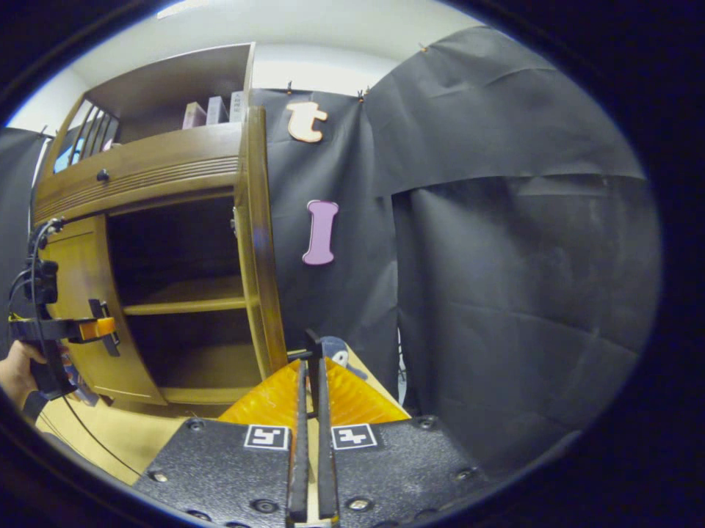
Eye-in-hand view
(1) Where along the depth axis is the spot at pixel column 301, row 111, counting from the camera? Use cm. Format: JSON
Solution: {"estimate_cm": 105.3}
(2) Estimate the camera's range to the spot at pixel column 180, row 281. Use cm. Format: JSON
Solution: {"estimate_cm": 57.3}
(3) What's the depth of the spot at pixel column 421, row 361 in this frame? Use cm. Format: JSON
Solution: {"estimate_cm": 93.6}
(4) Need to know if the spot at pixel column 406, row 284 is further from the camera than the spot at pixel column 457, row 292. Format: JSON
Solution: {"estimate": true}
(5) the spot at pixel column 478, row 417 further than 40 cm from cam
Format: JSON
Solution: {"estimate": true}
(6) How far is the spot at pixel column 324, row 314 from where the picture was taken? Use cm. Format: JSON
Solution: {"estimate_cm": 110.7}
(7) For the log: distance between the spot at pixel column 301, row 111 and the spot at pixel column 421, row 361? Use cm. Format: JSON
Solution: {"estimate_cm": 157.2}
